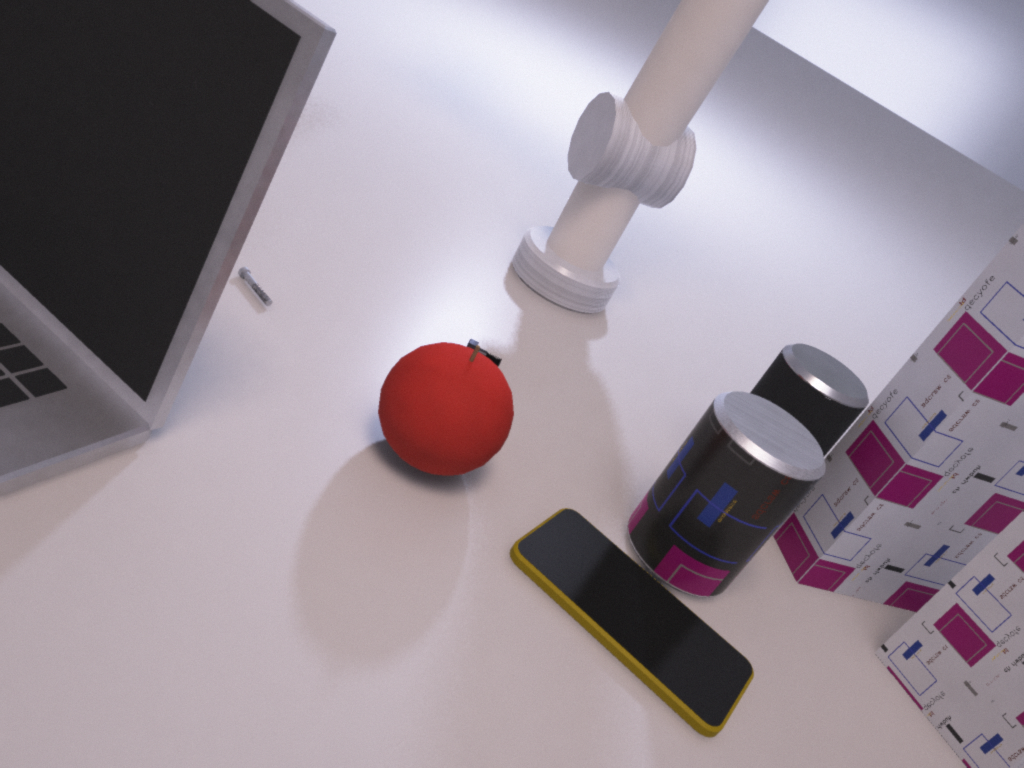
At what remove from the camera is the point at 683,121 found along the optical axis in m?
0.695

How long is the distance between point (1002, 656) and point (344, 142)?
0.699 meters

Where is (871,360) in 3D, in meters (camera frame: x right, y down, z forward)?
(0.437, -0.029, 1.041)

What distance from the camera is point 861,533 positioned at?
560 millimetres

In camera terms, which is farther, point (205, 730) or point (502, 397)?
point (502, 397)

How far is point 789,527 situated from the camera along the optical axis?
60.5 centimetres

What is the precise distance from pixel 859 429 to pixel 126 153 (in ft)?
1.528

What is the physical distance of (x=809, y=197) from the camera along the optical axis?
1679 millimetres

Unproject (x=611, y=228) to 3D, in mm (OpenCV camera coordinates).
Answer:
(87, -136, 748)

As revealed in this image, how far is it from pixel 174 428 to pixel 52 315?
85 millimetres

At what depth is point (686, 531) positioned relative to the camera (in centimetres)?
49.8

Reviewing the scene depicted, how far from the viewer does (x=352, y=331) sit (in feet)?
1.932

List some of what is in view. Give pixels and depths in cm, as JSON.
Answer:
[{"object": "phone", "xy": [636, 619], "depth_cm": 47.1}]

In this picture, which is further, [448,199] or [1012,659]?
[448,199]

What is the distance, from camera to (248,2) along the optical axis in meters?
0.358

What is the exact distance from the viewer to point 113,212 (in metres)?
0.410

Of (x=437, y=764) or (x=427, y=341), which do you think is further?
(x=427, y=341)

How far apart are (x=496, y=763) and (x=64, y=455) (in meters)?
0.235
